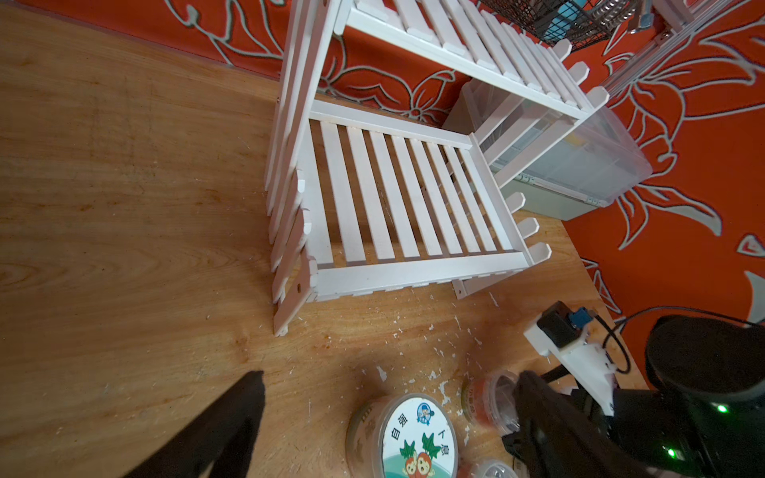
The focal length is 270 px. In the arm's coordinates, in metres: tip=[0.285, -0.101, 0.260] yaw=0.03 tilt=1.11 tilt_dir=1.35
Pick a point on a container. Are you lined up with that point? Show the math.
Container: at (399, 439)
Spot straight below the gripper: (280, 407)
Offset right in the picture ≈ 0.093 m
Offset up in the picture ≈ -0.024 m
Picture right, in the arm's axes = (cos(yaw), sin(yaw)) = (cos(0.03), sin(0.03)) = (1.000, 0.030)
Picture up, in the arm's axes = (-sin(yaw), cos(yaw)) = (-0.030, 1.000)
Move = offset right * picture right + offset up * picture up = 0.093 * (1.000, 0.030) + (-0.024) * (-0.030, 1.000) = (0.094, -0.021) m
Target = tip + move = (0.285, -0.101) + (0.094, -0.021) = (0.379, -0.122) m
Distance to move = sqrt(0.094^2 + (-0.021)^2) = 0.096 m
Lined up (within 0.02 m)? 0.096 >= 0.02, so no
